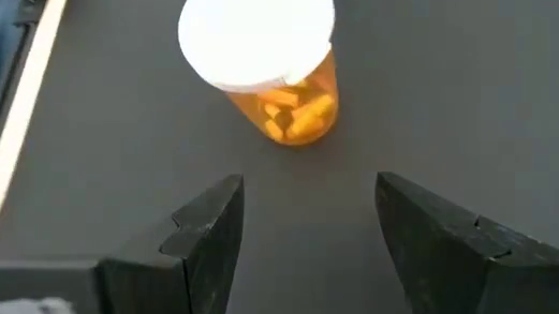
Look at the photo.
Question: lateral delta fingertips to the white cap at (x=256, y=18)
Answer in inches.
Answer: left: 0.6 in

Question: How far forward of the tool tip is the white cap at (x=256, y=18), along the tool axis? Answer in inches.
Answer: 0.3 in

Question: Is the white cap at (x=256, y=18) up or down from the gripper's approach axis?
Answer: up

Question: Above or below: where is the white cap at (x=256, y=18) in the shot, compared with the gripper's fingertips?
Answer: above

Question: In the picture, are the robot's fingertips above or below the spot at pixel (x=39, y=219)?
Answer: above

